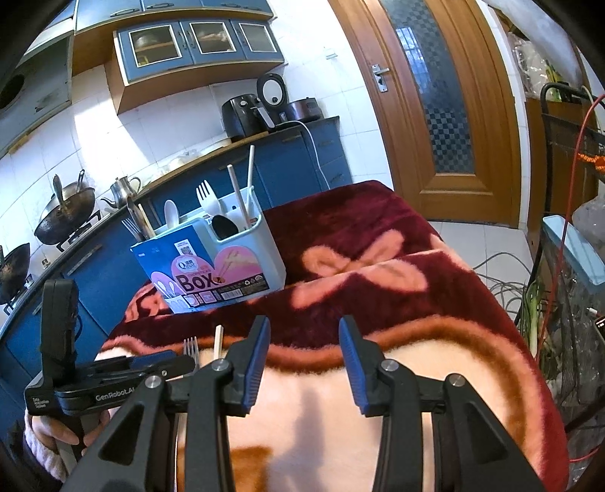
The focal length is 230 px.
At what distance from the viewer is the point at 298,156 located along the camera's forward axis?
1108mm

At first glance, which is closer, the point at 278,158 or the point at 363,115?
the point at 278,158

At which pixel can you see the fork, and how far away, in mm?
[191,346], 223 mm

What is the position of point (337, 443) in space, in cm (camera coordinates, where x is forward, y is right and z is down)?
(11.1, 2.1, 11.2)

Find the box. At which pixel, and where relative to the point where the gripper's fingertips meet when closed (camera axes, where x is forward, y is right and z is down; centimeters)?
(216,265), offset (12.0, -10.0, -3.3)

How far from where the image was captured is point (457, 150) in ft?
3.264

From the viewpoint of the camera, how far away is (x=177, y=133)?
1.038 metres

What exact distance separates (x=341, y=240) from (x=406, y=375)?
0.850 ft

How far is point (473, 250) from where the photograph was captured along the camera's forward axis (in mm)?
1008

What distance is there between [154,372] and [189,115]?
1450 mm

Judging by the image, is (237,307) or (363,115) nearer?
(237,307)

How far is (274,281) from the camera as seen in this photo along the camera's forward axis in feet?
0.908

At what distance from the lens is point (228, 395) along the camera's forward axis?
0.068m

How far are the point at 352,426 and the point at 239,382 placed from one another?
3.69 inches

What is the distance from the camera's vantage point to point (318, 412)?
13.5 centimetres

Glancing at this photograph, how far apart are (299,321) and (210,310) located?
0.135m

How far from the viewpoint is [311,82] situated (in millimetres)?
1216

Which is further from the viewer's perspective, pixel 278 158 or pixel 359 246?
pixel 278 158

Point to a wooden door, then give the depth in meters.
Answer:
[446, 95], 0.825 meters

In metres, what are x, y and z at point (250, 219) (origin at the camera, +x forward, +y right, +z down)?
(0.284, -0.067, -0.054)
